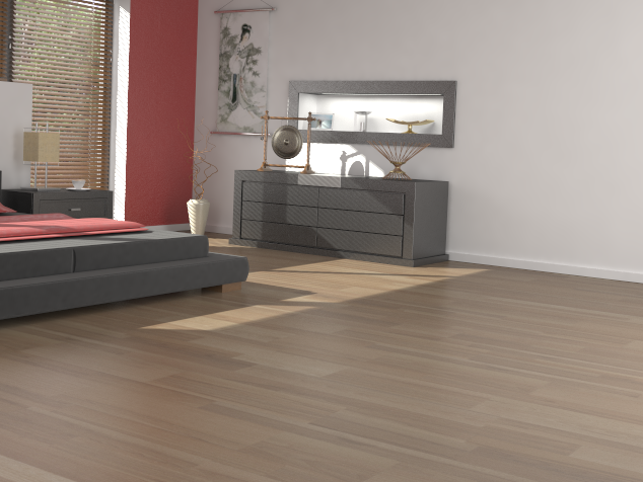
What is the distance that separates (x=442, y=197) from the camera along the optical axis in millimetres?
6685

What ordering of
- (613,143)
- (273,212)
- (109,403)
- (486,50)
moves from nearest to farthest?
1. (109,403)
2. (613,143)
3. (486,50)
4. (273,212)

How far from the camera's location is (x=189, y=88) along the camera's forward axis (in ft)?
27.0

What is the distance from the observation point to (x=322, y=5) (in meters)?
7.40

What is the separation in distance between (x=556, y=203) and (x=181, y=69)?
12.1 ft

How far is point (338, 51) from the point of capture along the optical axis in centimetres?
733

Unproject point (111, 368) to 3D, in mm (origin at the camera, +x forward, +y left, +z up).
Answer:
(3390, 767, -463)

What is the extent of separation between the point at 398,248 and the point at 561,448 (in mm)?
3894

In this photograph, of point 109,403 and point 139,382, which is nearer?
point 109,403

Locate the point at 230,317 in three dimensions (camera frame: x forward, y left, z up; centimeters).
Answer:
(439, 43, -37)

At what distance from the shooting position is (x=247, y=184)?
23.8 ft

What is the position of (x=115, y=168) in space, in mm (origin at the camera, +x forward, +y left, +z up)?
(7811, 1757, 624)

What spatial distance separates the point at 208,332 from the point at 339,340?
0.58 metres

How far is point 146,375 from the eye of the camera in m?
3.30

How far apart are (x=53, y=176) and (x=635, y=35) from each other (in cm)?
460

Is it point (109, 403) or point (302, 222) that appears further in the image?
point (302, 222)

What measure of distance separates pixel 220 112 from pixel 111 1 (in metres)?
1.32

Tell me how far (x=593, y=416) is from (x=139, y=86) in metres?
5.74

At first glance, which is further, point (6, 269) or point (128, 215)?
point (128, 215)

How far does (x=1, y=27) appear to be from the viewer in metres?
6.86

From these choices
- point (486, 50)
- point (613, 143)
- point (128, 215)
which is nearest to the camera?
point (613, 143)

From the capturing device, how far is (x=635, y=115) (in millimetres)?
5929

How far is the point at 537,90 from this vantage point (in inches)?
249
